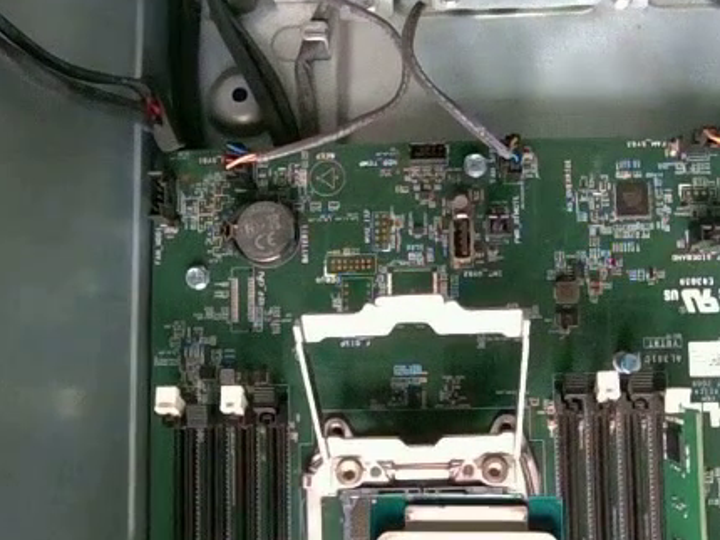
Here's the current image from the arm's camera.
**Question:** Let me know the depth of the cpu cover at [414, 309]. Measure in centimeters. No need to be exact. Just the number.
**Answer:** 17

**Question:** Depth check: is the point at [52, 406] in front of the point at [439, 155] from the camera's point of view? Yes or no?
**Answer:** Yes

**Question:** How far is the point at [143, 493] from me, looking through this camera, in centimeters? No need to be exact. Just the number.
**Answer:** 22

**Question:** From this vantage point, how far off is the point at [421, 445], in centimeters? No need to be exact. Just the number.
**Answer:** 21

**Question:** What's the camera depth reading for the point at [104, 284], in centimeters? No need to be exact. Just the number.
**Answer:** 21

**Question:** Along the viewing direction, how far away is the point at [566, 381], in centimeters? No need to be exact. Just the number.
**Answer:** 20

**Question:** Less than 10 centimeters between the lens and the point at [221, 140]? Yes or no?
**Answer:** No

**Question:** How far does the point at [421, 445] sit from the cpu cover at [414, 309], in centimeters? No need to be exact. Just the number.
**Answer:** 6

